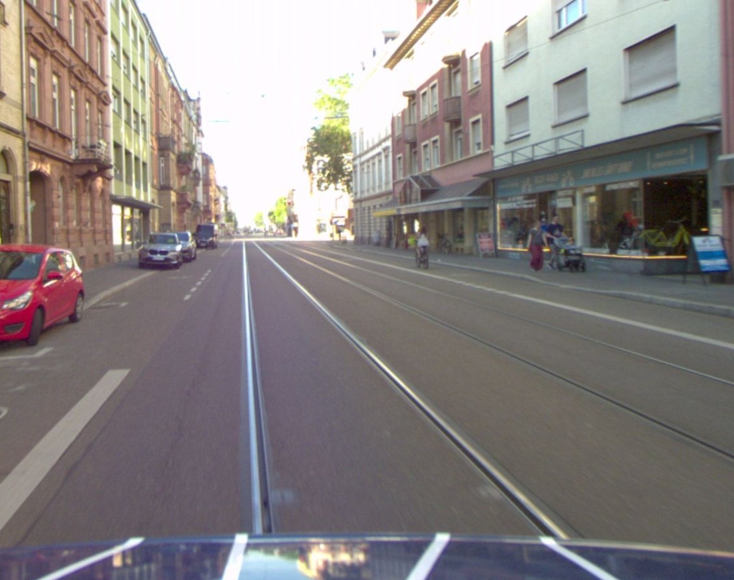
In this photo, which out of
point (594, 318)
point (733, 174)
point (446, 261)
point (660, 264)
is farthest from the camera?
point (446, 261)

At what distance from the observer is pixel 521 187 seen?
84.6 ft

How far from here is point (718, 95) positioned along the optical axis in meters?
15.7

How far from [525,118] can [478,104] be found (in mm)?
4520

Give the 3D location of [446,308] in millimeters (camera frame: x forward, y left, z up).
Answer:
(12956, -1441, -333)

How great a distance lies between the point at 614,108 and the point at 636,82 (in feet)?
3.32

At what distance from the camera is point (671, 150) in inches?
683

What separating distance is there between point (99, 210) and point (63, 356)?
19.1m

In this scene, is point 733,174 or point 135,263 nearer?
point 733,174

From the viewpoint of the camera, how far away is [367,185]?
182 ft

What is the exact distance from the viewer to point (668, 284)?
1773 centimetres

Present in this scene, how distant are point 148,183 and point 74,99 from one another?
17238 millimetres

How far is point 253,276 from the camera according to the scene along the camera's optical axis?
833 inches

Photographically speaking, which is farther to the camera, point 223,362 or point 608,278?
point 608,278

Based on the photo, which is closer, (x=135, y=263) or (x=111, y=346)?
(x=111, y=346)

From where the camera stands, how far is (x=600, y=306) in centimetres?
1405

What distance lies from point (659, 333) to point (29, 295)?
980cm

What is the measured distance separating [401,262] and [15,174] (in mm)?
18119

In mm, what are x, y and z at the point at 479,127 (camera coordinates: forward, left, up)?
(30126, -5065, 7943)

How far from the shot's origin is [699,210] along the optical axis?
987 inches

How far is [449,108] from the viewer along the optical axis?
32.3m

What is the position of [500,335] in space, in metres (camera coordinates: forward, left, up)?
(9.94, -1.89, -0.65)

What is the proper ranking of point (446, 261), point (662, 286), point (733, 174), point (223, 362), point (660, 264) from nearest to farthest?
point (223, 362) → point (733, 174) → point (662, 286) → point (660, 264) → point (446, 261)
